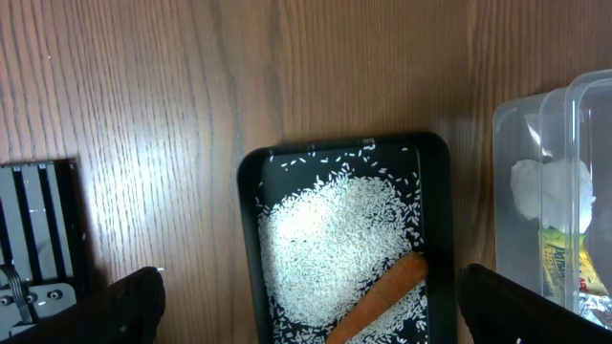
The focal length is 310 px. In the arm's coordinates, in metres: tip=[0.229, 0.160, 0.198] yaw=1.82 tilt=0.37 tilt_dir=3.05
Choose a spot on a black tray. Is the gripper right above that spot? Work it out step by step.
Black tray: pixel (258, 170)
Spot straight below the gripper: (279, 185)
Offset right in the picture: about -0.020 m
Offset up in the picture: about 0.014 m
Picture right, in the arm's axes = (cos(yaw), sin(yaw)) = (cos(1.82), sin(1.82)) = (-0.247, 0.969)
Picture up, in the arm's axes = (-sin(yaw), cos(yaw)) = (-0.969, -0.247)
Move = offset right * picture right + offset up * picture up = -0.020 * (-0.247, 0.969) + 0.014 * (-0.969, -0.247) = (-0.009, -0.023) m
Goal = tip + move = (0.229, 0.160) + (-0.009, -0.023) = (0.220, 0.137) m
Distance to move = sqrt((-0.009)^2 + (-0.023)^2) = 0.025 m
Lined up (within 0.02 m)? 0.025 >= 0.02, so no
